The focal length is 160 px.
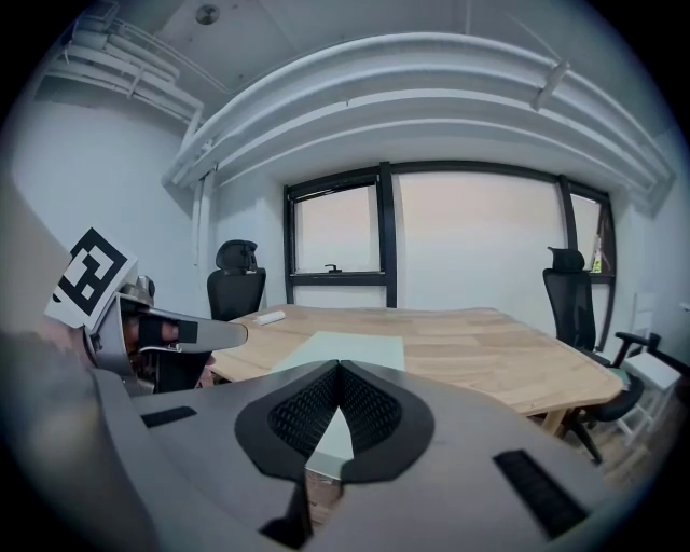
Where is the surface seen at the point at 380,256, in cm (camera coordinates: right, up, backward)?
(26.0, 16.7, -115.2)

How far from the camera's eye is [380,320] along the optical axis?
2.241 feet

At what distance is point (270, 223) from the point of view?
3.935 feet

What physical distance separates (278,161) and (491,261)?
1.732 metres

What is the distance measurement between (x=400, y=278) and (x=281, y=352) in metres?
0.935

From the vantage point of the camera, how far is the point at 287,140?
966mm

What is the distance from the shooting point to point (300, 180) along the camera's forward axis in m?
1.273

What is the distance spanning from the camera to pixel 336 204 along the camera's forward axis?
124.2 centimetres

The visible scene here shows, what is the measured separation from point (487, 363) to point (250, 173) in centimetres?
182.4

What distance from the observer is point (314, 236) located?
1332 mm

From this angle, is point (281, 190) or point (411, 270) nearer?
point (411, 270)

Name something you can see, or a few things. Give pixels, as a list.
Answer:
- sheet (347, 348)

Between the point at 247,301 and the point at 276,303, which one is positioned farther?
the point at 276,303

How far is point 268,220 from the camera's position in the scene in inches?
46.80

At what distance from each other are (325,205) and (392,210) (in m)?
0.561

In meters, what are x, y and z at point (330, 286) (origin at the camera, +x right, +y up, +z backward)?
(-0.107, -0.056, -1.297)

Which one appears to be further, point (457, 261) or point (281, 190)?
point (281, 190)

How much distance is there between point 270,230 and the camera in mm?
1204
